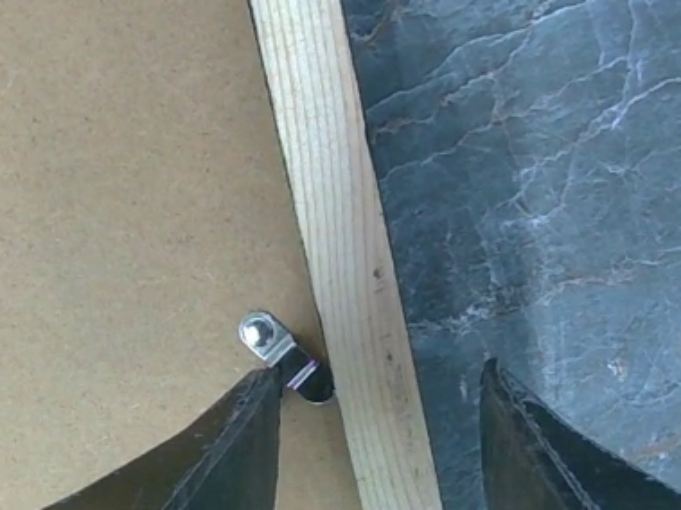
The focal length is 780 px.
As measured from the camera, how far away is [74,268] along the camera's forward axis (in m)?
0.15

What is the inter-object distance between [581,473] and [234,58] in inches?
3.96

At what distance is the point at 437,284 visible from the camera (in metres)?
0.16

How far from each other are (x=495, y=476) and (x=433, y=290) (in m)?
0.05

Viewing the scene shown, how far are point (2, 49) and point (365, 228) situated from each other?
75mm

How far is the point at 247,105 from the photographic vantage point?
152mm

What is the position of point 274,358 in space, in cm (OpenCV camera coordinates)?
(-1.3, 2.1, 15.7)

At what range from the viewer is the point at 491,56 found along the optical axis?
6.03 inches

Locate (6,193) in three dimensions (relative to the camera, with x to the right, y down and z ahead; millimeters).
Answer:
(-63, -12, 153)

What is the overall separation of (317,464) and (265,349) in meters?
0.03

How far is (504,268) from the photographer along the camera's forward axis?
0.521 ft

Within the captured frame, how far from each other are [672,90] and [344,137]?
66 mm

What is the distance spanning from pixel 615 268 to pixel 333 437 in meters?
0.07

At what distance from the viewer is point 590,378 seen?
0.16 m

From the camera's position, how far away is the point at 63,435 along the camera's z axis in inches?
6.21

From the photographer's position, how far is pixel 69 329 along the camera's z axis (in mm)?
155

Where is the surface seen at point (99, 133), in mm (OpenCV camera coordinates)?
(-45, -23, 152)

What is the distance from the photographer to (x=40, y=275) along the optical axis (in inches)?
6.08
